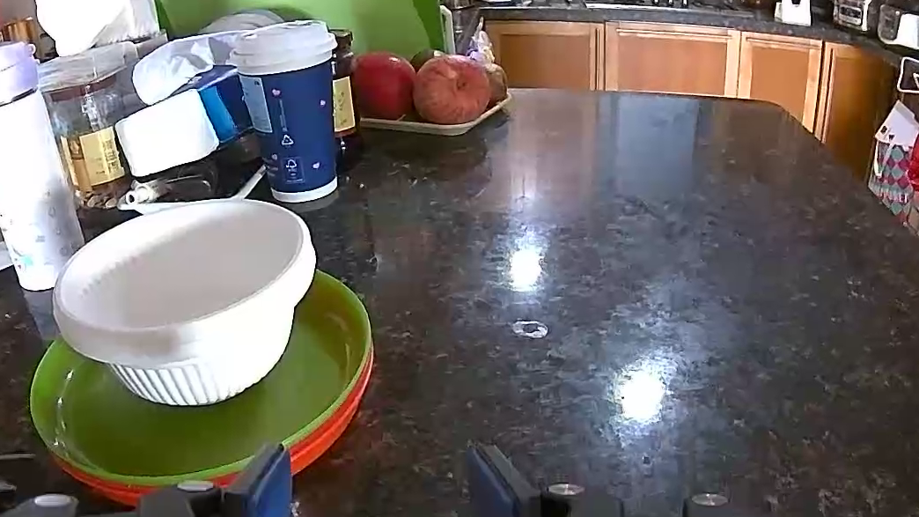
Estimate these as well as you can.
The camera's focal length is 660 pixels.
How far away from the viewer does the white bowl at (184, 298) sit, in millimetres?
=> 343mm
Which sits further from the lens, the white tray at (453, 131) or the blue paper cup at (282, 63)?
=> the white tray
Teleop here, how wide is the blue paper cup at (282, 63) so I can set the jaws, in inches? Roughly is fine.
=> 3in
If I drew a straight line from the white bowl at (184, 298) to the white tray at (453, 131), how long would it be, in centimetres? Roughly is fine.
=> 42cm
